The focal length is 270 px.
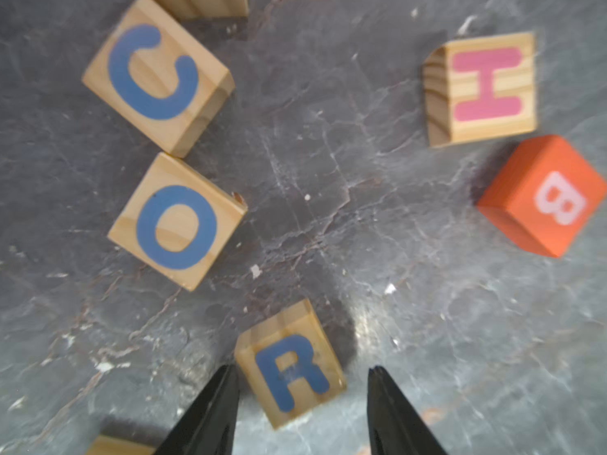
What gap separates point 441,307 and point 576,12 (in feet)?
0.382

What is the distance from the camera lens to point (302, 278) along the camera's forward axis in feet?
0.341

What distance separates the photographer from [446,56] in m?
0.087

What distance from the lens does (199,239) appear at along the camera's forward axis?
3.31 inches

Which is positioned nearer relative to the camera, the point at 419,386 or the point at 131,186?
the point at 131,186

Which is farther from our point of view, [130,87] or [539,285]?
[539,285]

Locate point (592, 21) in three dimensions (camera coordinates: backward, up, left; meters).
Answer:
(-0.105, 0.073, -0.110)

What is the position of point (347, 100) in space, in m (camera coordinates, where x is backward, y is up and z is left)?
(-0.098, 0.043, -0.016)

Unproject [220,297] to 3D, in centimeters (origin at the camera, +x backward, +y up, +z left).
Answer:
(-10.1, -2.4, 3.1)

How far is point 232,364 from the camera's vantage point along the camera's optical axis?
0.104 meters

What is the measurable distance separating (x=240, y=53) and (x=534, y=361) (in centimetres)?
16.6

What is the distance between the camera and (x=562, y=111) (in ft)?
0.355

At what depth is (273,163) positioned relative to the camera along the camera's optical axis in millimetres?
98

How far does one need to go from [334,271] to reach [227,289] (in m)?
0.040

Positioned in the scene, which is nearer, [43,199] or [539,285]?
[43,199]

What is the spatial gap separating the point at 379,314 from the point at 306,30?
101 millimetres

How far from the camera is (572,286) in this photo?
4.64 inches

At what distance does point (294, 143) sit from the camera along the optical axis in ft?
0.322

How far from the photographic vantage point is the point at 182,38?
0.077 m

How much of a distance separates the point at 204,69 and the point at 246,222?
4.7 cm

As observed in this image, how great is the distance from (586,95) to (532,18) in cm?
3.6
